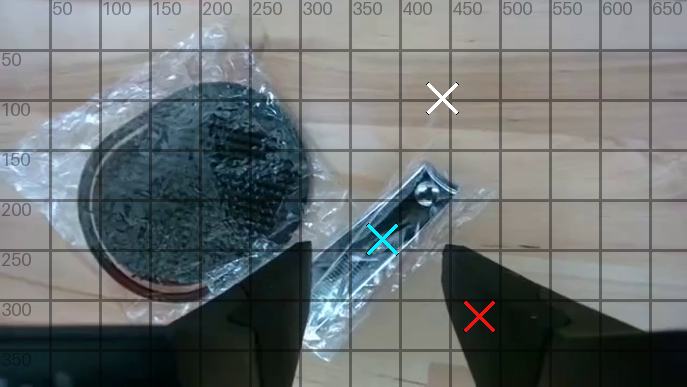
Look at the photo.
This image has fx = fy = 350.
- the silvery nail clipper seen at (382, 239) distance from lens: 5.2 in
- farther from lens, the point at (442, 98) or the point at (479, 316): the point at (442, 98)
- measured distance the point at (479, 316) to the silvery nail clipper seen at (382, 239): 2.2 in
